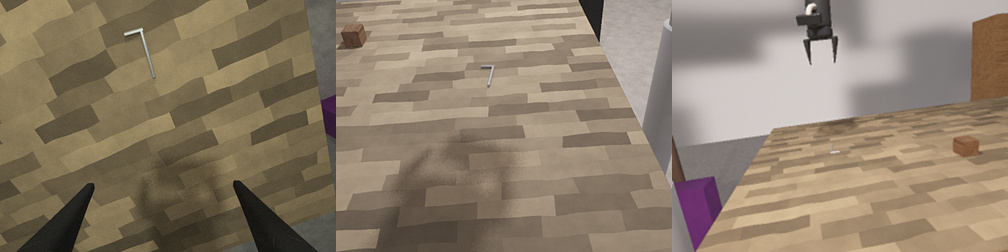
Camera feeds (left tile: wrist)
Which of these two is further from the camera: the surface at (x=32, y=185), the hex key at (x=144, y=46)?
The surface at (x=32, y=185)
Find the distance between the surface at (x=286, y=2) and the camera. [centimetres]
Approximately 32.1 centimetres
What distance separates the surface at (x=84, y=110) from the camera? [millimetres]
Approximately 361 millimetres
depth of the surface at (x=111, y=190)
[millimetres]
Approximately 423 millimetres
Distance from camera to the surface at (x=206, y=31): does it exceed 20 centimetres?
Yes
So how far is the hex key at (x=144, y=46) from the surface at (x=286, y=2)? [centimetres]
Approximately 21.1 centimetres
